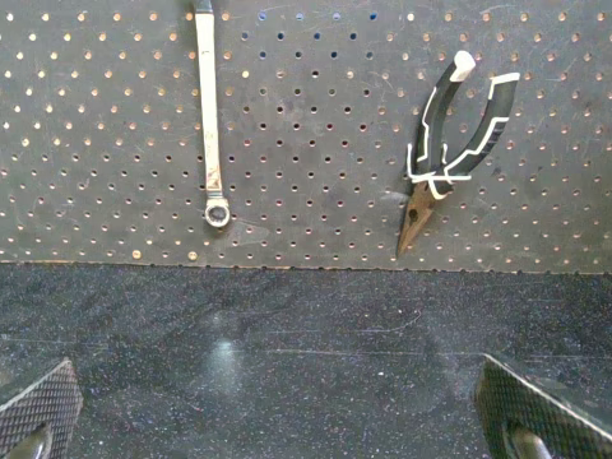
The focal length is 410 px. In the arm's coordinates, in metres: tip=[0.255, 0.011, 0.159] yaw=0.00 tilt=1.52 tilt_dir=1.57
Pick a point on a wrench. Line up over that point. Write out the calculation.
Wrench: at (209, 116)
Spot straight below the gripper: below the picture
Error right in the picture ≈ -0.059 m
Error up in the picture ≈ 0.247 m
Picture right, in the arm's axes = (cos(yaw), sin(yaw)) = (cos(0.00), sin(0.00)) = (1.000, 0.000)
Picture up, in the arm's axes = (-sin(yaw), cos(yaw)) = (0.000, 1.000)
Move = error right × picture right + error up × picture up = -0.059 × (1.000, 0.000) + 0.247 × (0.000, 1.000) = (-0.059, 0.247) m
New position = tip + move = (0.255, 0.011) + (-0.059, 0.247) = (0.196, 0.258) m
Length of the move = √((-0.059)² + 0.247²) = 0.254 m
Lined up before moving (within 0.02 m)? 0.254 ≥ 0.02, so no
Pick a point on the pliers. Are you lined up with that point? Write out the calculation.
Pliers: at (472, 153)
Spot straight below the gripper: below the picture
Error right in the picture ≈ 0.130 m
Error up in the picture ≈ 0.218 m
Picture right, in the arm's axes = (cos(yaw), sin(yaw)) = (cos(0.00), sin(0.00)) = (1.000, 0.000)
Picture up, in the arm's axes = (-sin(yaw), cos(yaw)) = (0.000, 1.000)
Move = error right × picture right + error up × picture up = 0.130 × (1.000, 0.000) + 0.218 × (0.000, 1.000) = (0.130, 0.218) m
New position = tip + move = (0.255, 0.011) + (0.130, 0.218) = (0.385, 0.229) m
Length of the move = √(0.130² + 0.218²) = 0.254 m
Lined up (within 0.02 m)? 0.254 ≥ 0.02, so no
